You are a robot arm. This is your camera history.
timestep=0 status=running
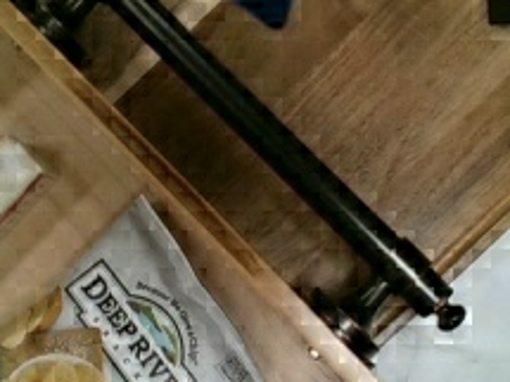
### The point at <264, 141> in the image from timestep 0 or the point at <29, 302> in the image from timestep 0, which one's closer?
point at <264, 141> in the image from timestep 0

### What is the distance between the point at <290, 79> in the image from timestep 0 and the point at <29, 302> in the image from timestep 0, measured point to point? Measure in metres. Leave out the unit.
0.210

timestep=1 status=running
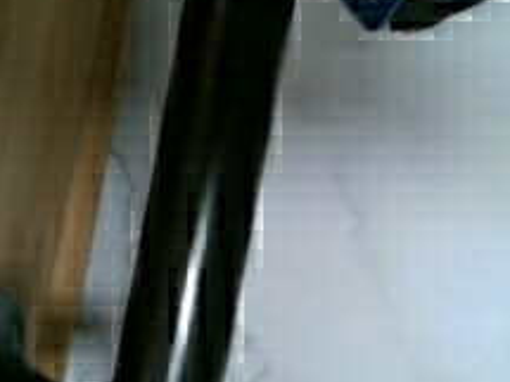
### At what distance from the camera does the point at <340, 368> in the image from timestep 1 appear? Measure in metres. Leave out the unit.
0.217

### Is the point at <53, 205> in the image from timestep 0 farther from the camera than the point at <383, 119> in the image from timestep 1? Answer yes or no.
yes

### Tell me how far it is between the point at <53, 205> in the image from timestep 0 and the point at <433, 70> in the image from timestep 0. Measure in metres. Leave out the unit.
0.247

